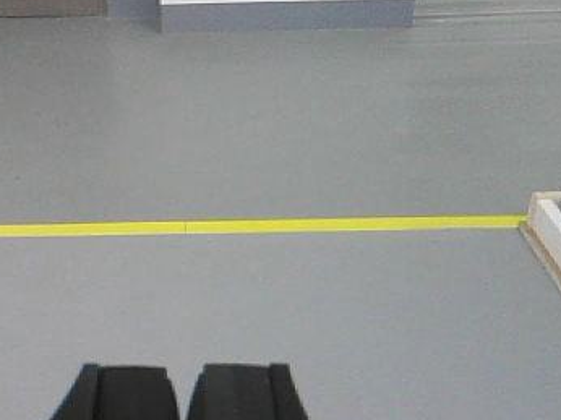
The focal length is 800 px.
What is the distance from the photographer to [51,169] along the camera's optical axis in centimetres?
206.2

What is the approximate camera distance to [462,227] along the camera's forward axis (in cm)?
185.9

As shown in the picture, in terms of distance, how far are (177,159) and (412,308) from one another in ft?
2.676

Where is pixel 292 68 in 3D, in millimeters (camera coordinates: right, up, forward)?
(38, 472, 2710)

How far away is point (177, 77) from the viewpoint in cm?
264.2

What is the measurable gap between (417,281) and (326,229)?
0.259m

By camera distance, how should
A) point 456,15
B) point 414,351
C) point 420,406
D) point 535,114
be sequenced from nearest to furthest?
point 420,406, point 414,351, point 535,114, point 456,15

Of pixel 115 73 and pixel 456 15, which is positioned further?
pixel 456 15

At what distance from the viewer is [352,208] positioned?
6.324ft

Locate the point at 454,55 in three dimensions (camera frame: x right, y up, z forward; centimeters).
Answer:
(58.5, 52.4, 283.1)

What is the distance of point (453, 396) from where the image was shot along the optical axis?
4.557 feet

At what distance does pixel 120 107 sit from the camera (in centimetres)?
242.2

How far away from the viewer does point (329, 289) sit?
5.366ft

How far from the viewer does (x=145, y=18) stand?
3.163 m

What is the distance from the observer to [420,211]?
192.0cm

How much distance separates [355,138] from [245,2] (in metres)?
1.001

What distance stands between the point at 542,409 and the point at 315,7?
6.581ft

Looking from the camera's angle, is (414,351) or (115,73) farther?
(115,73)

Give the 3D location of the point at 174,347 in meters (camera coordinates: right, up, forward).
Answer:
(-0.195, -0.254, 1.465)

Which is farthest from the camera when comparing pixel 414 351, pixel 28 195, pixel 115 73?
pixel 115 73

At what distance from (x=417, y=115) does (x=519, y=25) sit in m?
0.939

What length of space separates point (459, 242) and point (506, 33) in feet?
4.810

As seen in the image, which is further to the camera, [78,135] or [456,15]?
[456,15]
